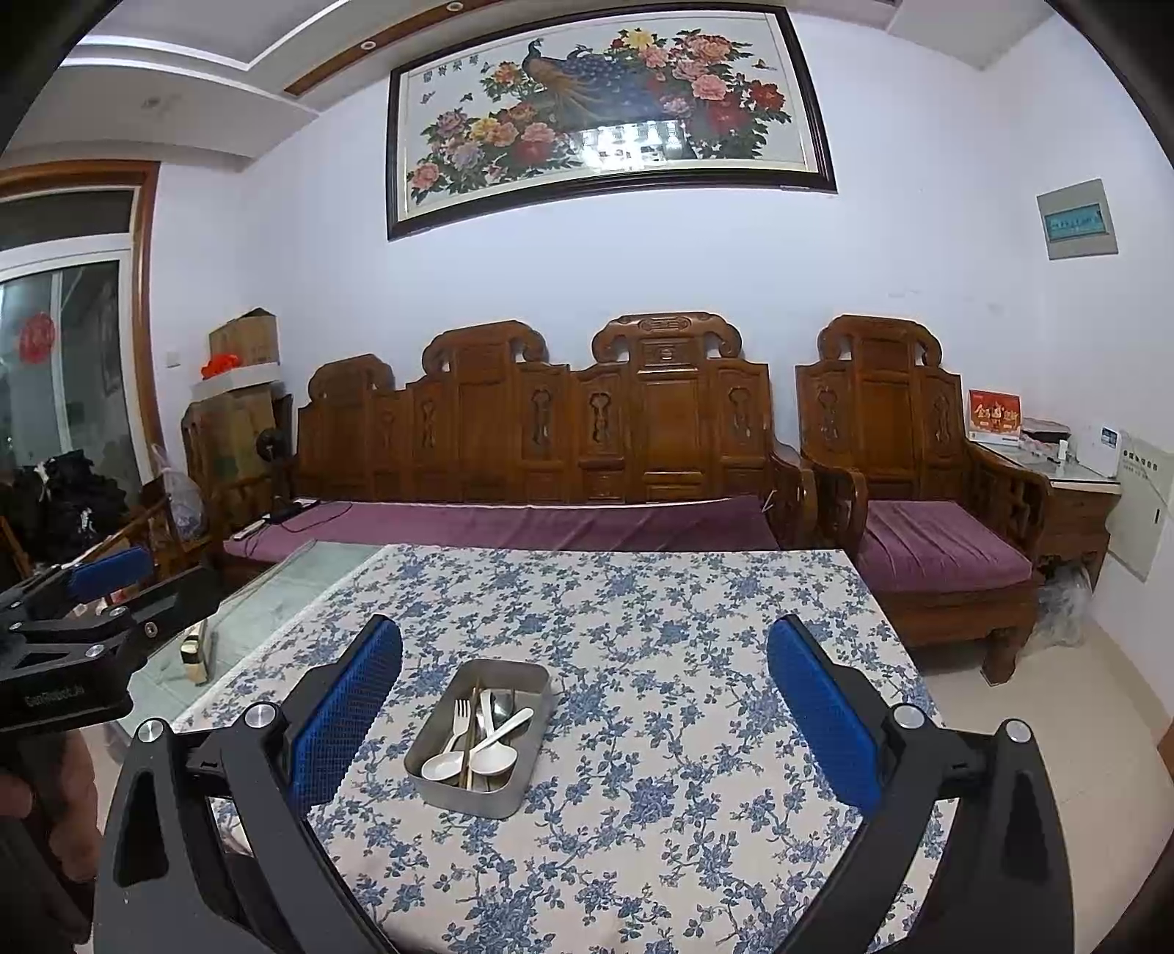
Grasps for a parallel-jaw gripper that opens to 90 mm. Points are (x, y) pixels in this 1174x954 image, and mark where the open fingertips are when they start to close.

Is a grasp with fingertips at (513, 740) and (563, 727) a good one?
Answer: Yes

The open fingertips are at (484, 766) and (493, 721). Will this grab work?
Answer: No

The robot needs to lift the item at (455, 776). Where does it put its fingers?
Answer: [[461, 738], [518, 748]]

